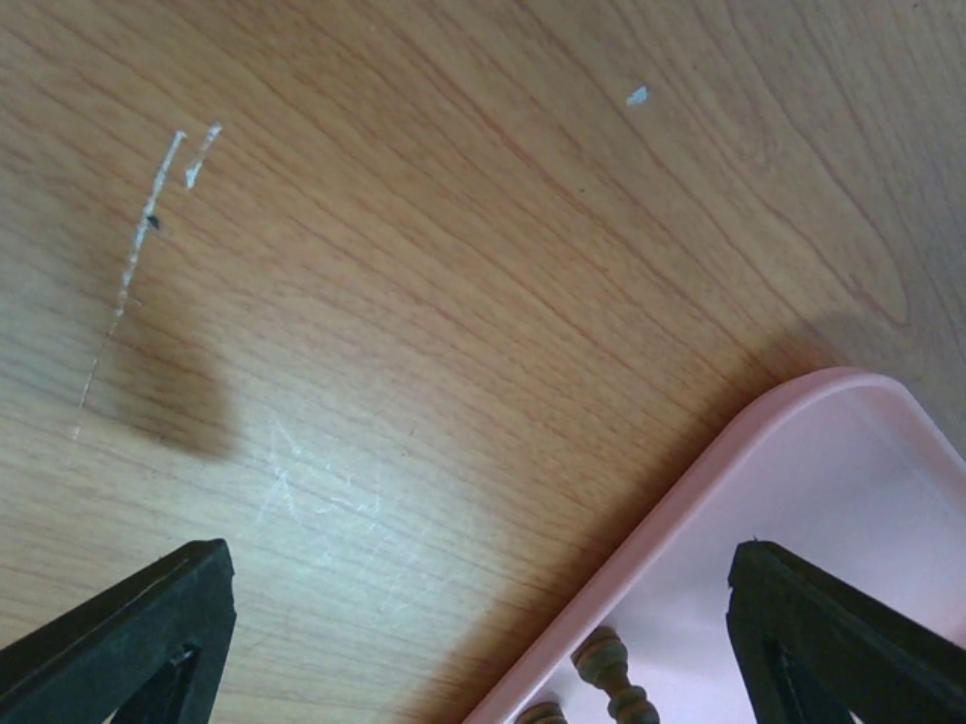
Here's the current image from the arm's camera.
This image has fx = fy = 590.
Question: Is moving up or moving down in the wrist cam view what aims the gripper at the small white fleck @ (637, 94)?
Answer: Up.

Question: Is the gripper going to be short of the small white fleck @ (637, 94) even after moving 0.08 m in the direction it points? (yes/no)
Answer: No.

Question: Whether the small white fleck @ (637, 94) is to the gripper's right. (yes/no)
Answer: Yes.

